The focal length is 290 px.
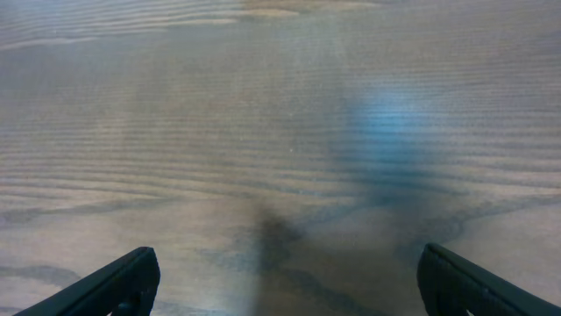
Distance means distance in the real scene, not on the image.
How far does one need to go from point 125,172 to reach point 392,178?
198 millimetres

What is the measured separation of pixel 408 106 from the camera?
20.3cm

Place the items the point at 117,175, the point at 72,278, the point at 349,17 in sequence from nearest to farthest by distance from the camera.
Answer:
1. the point at 72,278
2. the point at 117,175
3. the point at 349,17

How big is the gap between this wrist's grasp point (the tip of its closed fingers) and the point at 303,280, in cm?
8.0

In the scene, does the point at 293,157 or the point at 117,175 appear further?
the point at 117,175

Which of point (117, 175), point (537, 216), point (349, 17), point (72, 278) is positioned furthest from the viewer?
point (349, 17)

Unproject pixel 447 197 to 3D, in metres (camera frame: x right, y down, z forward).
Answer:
(0.100, 0.023, 0.171)

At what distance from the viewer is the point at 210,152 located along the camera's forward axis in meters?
0.22

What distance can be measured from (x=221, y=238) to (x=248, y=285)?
3.5 centimetres

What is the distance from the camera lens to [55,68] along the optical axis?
0.977ft

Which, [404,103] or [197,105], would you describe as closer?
[404,103]

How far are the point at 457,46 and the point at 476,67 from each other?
0.02 metres

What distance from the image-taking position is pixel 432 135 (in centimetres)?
19.0

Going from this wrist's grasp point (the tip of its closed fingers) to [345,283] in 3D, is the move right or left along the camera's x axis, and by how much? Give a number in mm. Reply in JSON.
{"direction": "right", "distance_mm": 37}

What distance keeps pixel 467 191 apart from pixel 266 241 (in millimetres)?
126

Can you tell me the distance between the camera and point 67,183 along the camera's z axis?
0.23m

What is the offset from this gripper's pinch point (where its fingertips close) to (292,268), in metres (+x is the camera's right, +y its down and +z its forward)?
(0.007, 0.032, 0.074)

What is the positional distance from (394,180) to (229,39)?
0.640 ft

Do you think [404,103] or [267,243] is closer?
[267,243]

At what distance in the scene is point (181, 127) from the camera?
0.23 meters

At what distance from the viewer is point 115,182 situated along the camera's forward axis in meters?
0.22

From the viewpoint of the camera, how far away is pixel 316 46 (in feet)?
0.80

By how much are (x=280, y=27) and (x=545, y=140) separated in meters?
0.22

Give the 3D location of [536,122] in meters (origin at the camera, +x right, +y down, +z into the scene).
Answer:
(0.163, -0.023, 0.181)

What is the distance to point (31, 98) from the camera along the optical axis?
283mm

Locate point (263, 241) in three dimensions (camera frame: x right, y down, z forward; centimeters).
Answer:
(-1.2, 5.2, 17.9)

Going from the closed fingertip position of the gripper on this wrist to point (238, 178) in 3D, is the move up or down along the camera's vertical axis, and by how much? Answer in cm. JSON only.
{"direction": "up", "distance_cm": 1.9}
